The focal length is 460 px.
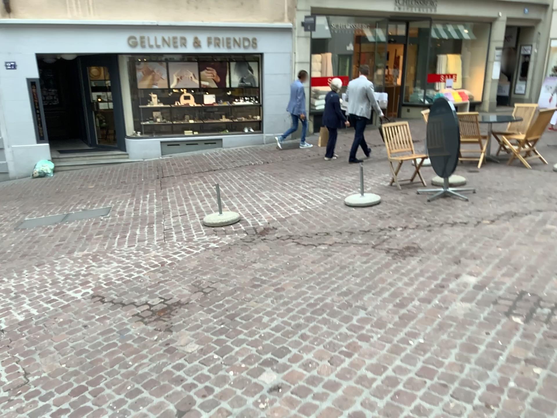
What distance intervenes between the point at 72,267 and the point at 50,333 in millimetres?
1446

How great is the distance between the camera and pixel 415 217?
494 centimetres

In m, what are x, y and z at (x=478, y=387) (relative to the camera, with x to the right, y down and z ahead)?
(0.97, 0.85, 2.17)

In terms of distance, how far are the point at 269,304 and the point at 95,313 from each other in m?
1.33

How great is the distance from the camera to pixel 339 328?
111 inches

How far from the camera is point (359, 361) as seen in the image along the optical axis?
8.13 feet

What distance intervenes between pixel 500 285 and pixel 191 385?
7.24 feet

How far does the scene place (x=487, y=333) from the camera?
262 centimetres

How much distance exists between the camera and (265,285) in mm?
3619

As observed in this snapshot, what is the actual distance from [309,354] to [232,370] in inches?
17.1

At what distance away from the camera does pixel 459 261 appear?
12.1 ft

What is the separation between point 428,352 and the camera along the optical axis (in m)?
2.50

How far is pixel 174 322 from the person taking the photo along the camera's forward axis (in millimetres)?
3168

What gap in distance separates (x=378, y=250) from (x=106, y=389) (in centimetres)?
254

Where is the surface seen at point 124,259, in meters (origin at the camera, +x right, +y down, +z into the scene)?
(-1.52, 0.51, 4.64)

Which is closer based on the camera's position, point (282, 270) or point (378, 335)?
point (378, 335)

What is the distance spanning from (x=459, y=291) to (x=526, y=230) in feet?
5.08

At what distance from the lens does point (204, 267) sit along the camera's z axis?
13.6 ft

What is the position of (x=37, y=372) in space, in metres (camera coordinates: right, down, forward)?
(-1.41, 0.97, 2.73)
